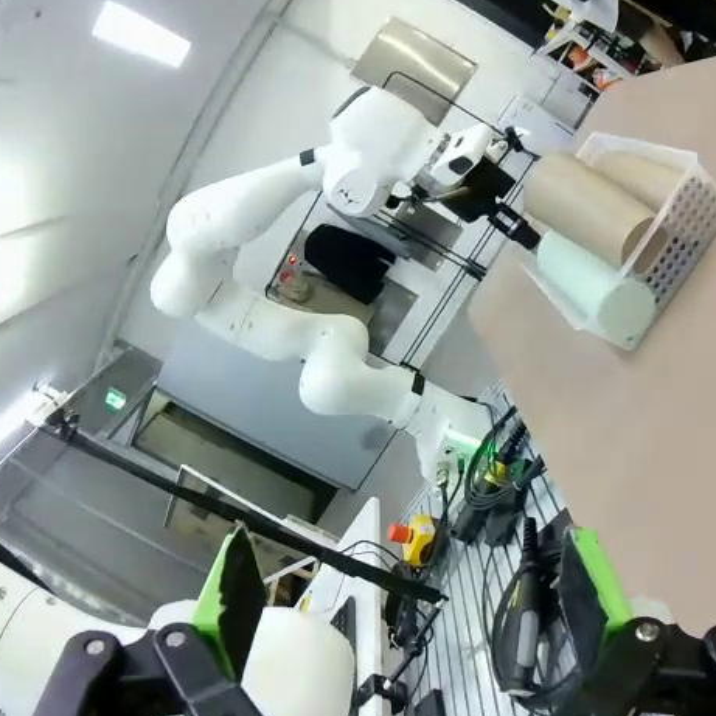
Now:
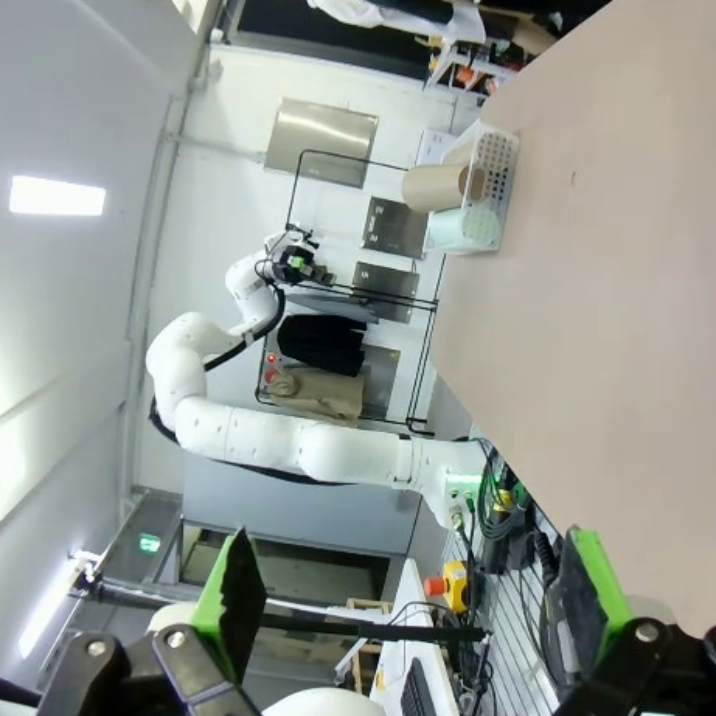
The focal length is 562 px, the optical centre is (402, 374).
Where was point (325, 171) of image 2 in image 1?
[409, 97]
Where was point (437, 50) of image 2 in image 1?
[560, 23]
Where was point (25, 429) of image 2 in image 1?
[34, 251]
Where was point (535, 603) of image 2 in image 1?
[497, 584]
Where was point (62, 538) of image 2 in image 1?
[34, 368]
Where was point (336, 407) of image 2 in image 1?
hidden
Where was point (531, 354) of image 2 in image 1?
[594, 341]
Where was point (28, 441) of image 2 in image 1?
[33, 264]
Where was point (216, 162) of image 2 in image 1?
[306, 54]
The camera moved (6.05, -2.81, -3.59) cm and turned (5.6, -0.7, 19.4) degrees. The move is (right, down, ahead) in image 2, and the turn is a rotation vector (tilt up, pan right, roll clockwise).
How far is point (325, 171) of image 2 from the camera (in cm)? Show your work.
Same point in image 1: (409, 97)
Lens distortion: too large to triangulate
Depth by eye ≈ 403.3 cm
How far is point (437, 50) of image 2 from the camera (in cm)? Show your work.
Same point in image 1: (560, 23)
Lens distortion: too large to triangulate
Depth by eye ≈ 299.5 cm
